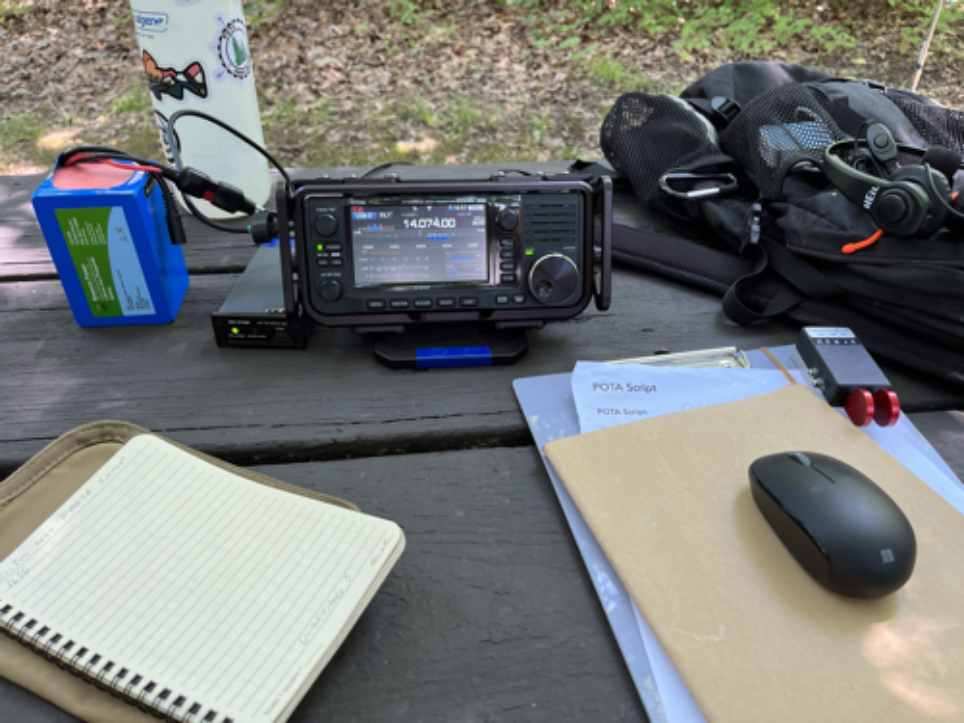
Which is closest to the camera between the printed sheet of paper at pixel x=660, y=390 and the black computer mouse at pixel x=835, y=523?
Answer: black computer mouse
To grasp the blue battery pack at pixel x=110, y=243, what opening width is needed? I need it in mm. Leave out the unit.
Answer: 81
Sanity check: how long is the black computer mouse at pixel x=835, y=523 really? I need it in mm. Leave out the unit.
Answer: 93
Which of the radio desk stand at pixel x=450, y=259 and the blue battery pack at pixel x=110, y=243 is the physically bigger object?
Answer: radio desk stand
